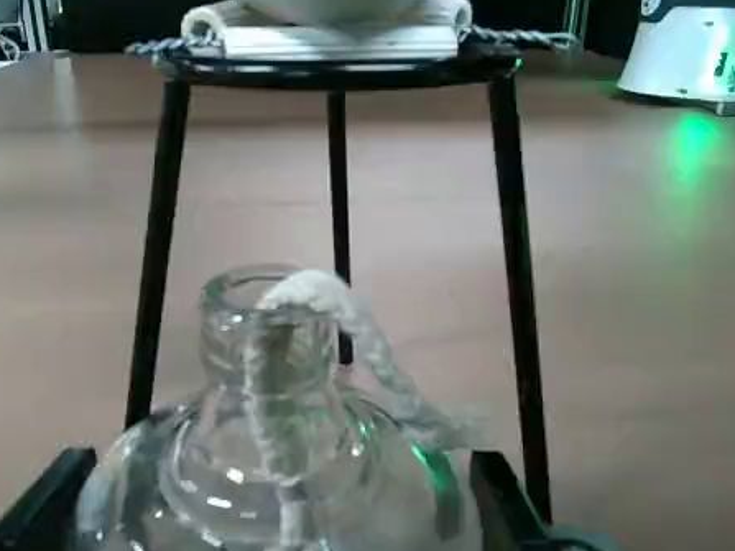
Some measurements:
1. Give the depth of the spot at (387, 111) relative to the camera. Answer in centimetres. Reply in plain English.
Along the camera's viewing axis, the spot at (387, 111) is 74.4 cm out.
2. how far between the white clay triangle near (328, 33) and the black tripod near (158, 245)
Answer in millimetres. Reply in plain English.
The actual distance between the white clay triangle near (328, 33) and the black tripod near (158, 245) is close to 60 mm.
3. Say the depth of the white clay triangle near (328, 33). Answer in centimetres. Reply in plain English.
Seen from the camera, the white clay triangle near (328, 33) lies at a depth of 12.6 cm.
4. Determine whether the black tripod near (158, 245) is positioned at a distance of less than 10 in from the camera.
yes
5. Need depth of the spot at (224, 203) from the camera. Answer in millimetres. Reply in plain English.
In camera coordinates, the spot at (224, 203) has a depth of 429 mm.
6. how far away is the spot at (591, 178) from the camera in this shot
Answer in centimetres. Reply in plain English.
The z-distance from the camera to the spot at (591, 178) is 50.7 cm.
